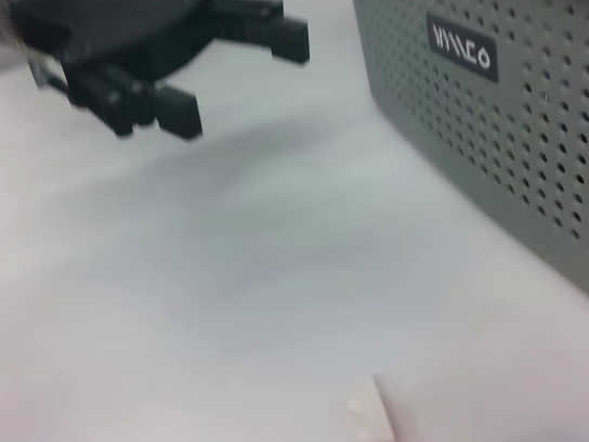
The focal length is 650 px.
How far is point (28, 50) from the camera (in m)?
0.36
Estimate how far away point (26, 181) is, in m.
0.53
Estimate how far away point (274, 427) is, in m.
0.30
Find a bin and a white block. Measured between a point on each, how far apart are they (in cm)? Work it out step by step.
Bin: pixel (502, 98), depth ~ 29.8 cm
White block: pixel (367, 417), depth ~ 29.1 cm
Difference across the image ~ 15.5 cm
Depth difference = 29.8 - 29.1 = 0.7 cm
Distance = sqrt(difference across the image**2 + depth difference**2) = sqrt(15.5**2 + 0.7**2) = 15.5 cm
